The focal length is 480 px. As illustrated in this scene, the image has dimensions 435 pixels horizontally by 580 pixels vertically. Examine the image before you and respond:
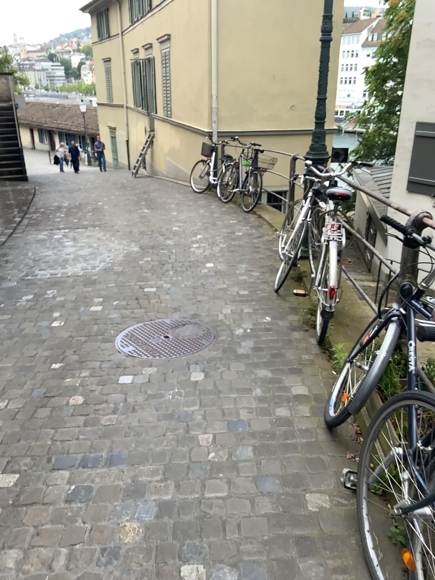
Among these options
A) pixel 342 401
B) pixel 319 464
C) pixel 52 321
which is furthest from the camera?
pixel 52 321

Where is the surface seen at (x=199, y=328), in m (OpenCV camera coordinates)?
(-0.13, 0.33, 3.54)

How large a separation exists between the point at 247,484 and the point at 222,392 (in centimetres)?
74

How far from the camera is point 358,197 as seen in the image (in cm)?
303

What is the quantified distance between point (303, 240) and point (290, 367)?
60.1 inches

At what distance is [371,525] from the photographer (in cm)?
175

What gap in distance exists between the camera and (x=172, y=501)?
1.92 m

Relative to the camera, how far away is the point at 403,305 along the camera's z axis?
81.7 inches

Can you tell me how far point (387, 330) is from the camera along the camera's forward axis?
83.7 inches

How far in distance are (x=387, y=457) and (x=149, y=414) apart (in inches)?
46.4

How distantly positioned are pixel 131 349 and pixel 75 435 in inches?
37.5

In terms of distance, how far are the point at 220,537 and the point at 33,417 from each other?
1.24 meters

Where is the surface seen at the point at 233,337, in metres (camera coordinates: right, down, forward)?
(0.12, 0.37, 3.37)

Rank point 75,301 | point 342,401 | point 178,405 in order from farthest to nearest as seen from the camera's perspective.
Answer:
point 75,301
point 178,405
point 342,401

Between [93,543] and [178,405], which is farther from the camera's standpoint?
[178,405]

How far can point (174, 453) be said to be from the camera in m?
2.19

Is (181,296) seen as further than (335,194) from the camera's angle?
Yes

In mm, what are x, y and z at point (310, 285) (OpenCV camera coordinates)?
(810, 16, 4188)

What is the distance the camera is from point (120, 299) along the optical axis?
4.18 m

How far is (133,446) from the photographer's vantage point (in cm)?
225

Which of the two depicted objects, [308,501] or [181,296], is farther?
[181,296]

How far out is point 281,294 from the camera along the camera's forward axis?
417 centimetres

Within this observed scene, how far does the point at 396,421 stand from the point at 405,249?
0.76m
